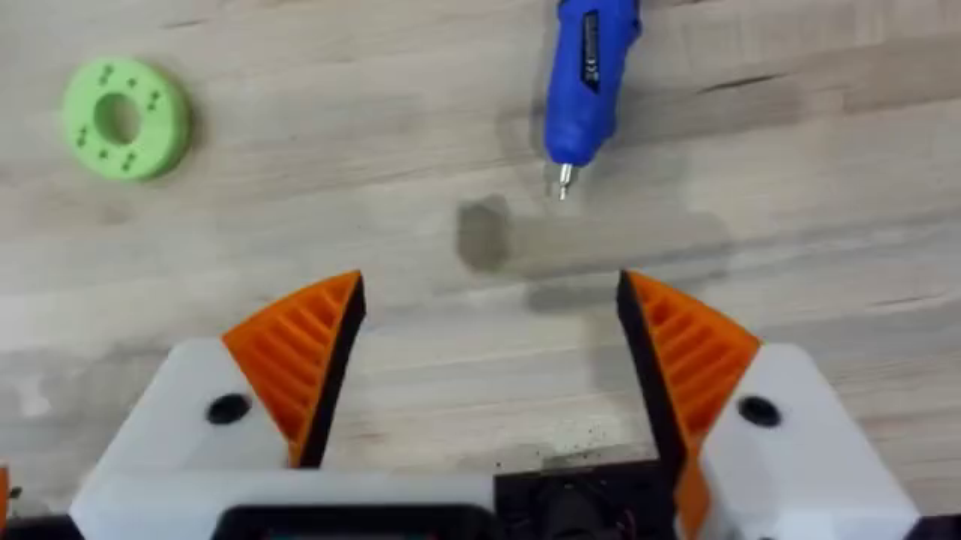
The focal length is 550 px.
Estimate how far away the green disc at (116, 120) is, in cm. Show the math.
True span ~ 9.1 cm
Edges: (65, 120), (188, 120)
Span in pixels = 188 - 65 = 123 px
Distance = focal length * true span / span in pixels = 550 * 9.1 / 123 = 40.7 cm
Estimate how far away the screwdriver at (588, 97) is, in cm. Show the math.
True span ~ 4.5 cm
Edges: (549, 93), (616, 101)
Span in pixels = sqrt((616 - 549)**2 + (101 - 93)**2) = 67 px
Distance = focal length * true span / span in pixels = 550 * 4.5 / 67 = 36.9 cm
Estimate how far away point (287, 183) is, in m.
0.42
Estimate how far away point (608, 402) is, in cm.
43.5
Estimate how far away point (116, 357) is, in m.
0.46
